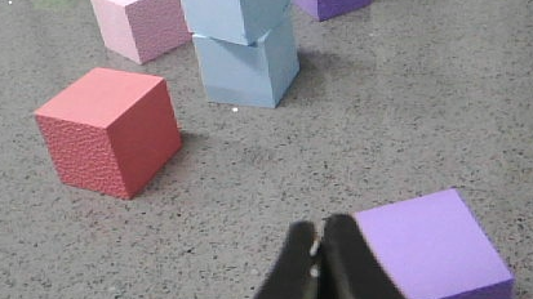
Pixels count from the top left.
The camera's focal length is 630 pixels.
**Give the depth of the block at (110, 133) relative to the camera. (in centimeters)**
39.7 cm

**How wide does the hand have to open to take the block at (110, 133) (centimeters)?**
8.5 cm

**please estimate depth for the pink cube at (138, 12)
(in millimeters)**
563 mm

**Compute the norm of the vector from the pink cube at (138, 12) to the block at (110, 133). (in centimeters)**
19.3 cm

